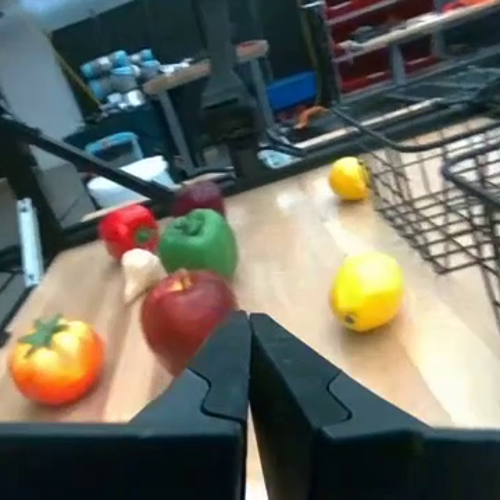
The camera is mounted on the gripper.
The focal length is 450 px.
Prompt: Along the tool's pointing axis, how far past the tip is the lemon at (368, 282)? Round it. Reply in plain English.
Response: Only counting the approach direction, the lemon at (368, 282) is forward of the fingertip plane by 20 centimeters.

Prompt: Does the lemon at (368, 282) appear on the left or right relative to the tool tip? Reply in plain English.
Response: Relative to the end effector, the lemon at (368, 282) falls on the right.

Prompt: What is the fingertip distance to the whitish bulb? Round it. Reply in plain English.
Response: The whitish bulb sits 42 centimeters from the gripper's fingertips.

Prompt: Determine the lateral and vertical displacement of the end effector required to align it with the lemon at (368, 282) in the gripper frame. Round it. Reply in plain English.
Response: The in-plane displacement from the gripper axis to the lemon at (368, 282) amounts to 10 centimeters right and 8 centimeters down.

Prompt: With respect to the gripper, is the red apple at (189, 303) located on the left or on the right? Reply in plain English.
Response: In this image, the red apple at (189, 303) sits on the gripper's left.

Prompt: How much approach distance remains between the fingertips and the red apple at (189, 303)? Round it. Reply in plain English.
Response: The forward distance from the fingertips along the gripper's pointing direction to the red apple at (189, 303) is 19 centimeters.

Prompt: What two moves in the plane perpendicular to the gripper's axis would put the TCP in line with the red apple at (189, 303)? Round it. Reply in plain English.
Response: To line the gripper up with the red apple at (189, 303) in its own frame, it should move 2 centimeters left and 9 centimeters down.

